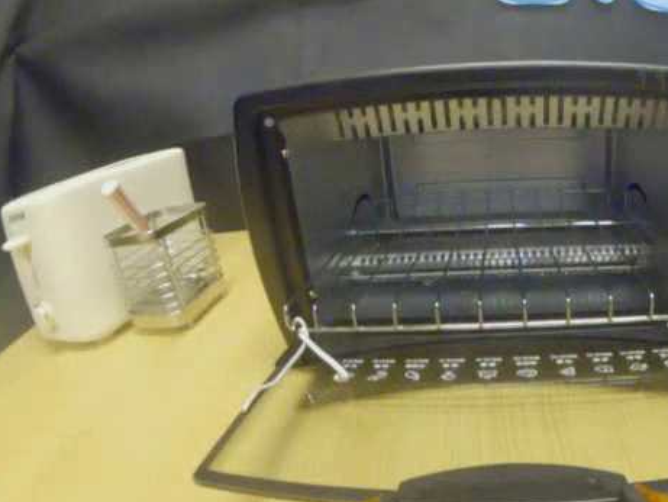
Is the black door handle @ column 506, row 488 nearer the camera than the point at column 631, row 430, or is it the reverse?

Going with the black door handle @ column 506, row 488.

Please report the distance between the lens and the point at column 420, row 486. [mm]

Its depth is about 140mm.

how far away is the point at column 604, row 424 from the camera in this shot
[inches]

8.0in, roughly.

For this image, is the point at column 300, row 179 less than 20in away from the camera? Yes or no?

Yes

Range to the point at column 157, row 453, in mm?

Depth: 268mm.

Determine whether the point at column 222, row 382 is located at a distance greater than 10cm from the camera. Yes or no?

Yes

